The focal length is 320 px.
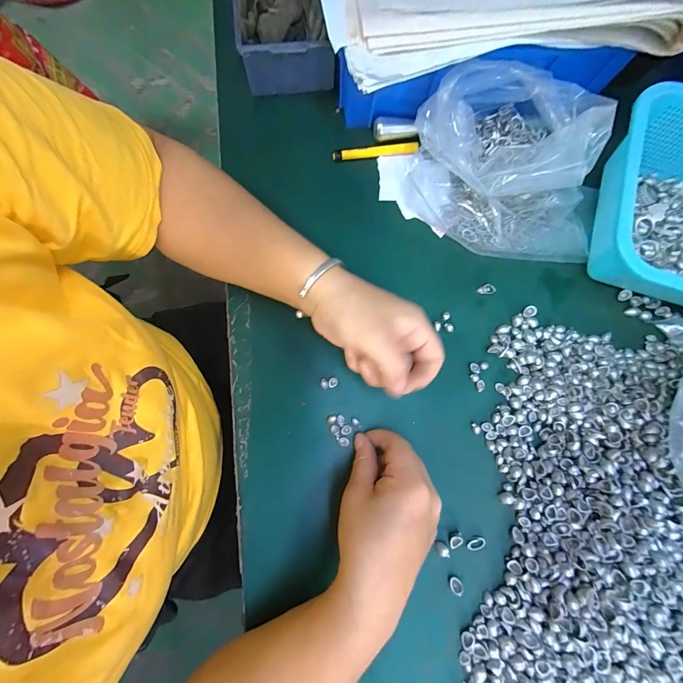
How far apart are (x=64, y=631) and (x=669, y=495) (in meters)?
0.43

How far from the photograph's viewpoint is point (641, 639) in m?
0.25

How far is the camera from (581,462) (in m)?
0.28

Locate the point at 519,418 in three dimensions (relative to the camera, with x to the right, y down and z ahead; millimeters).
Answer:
(164, 71, 296)

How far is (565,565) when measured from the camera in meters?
0.26

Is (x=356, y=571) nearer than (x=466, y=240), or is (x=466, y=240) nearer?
(x=356, y=571)

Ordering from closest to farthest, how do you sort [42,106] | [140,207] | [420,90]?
[42,106], [140,207], [420,90]

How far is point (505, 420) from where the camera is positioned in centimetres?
29.7

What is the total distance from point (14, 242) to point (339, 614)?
0.901 ft

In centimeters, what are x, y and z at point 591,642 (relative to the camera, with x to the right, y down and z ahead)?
(19.8, 23.8, 25.4)

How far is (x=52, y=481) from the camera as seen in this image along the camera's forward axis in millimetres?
174

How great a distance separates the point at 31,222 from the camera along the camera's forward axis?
16.8 cm

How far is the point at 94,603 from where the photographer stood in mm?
184

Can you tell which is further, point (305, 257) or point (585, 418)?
point (585, 418)

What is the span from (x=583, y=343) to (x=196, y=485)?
1.261 ft

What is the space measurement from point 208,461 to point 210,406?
0.06 metres

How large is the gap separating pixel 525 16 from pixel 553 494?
1.252ft

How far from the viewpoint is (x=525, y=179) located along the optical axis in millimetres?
270

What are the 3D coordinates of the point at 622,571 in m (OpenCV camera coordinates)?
(0.226, 0.185, 0.258)

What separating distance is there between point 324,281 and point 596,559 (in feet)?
1.03

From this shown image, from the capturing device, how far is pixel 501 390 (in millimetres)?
302

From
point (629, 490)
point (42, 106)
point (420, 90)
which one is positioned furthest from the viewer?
point (420, 90)
